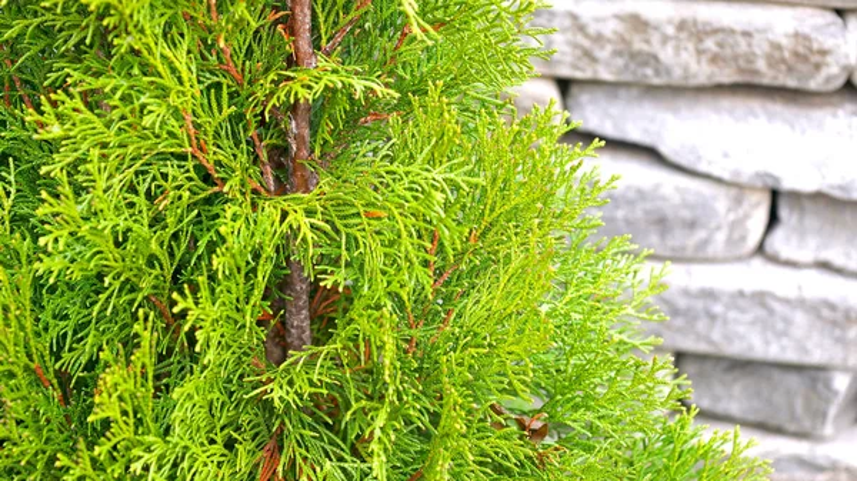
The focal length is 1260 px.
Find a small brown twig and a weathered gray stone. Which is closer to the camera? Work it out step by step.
Small brown twig: at (197, 149), depth ≈ 83.7 cm
Weathered gray stone: at (680, 209), depth ≈ 145.8 cm
Depths: 83.7 < 145.8
Closer to the camera: small brown twig
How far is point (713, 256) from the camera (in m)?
1.486
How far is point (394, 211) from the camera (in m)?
0.822
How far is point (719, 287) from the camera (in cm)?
147.7
